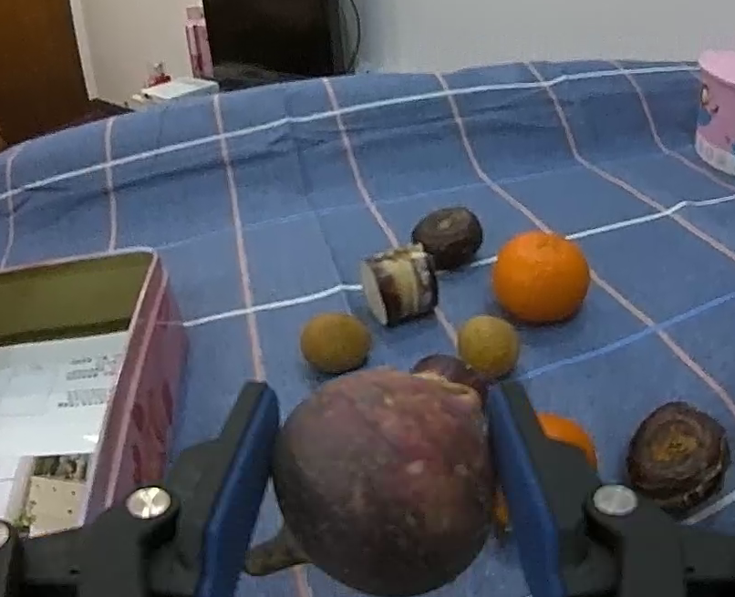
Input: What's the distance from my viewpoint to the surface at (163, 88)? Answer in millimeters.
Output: 2087 millimeters
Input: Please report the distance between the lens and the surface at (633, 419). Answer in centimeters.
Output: 19.8 centimeters
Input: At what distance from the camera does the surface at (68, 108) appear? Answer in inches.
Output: 148.9 inches
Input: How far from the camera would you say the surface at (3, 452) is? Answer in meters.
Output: 0.201 meters
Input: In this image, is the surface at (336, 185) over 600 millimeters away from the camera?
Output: No
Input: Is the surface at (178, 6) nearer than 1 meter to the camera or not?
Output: No
